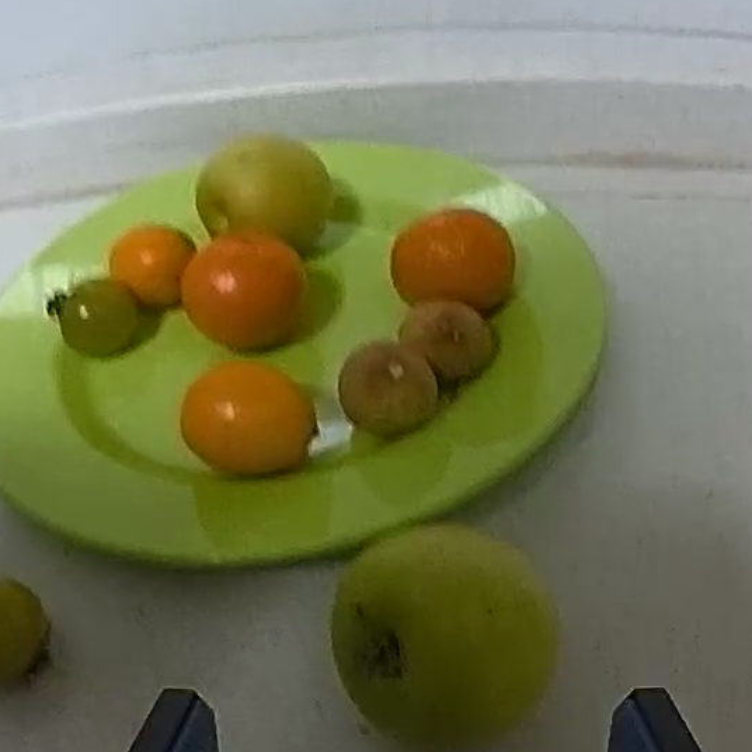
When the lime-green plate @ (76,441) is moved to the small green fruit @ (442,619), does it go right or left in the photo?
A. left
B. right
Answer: B.
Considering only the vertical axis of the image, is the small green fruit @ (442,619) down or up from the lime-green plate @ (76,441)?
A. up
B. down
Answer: B.
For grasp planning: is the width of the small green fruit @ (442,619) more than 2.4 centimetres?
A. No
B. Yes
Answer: B.
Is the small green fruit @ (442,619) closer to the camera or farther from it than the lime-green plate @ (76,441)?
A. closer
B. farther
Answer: A.
